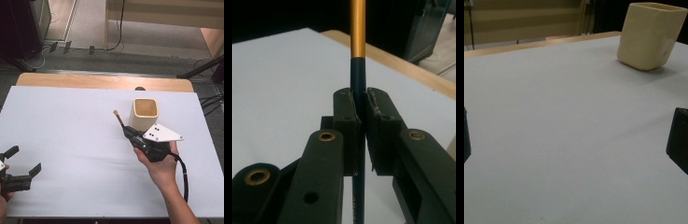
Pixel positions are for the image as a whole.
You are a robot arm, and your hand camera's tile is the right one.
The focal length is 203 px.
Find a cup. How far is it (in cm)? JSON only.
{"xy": [651, 35], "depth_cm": 36.0}
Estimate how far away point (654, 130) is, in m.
0.26
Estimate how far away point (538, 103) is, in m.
0.29
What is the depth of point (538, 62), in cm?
41.2
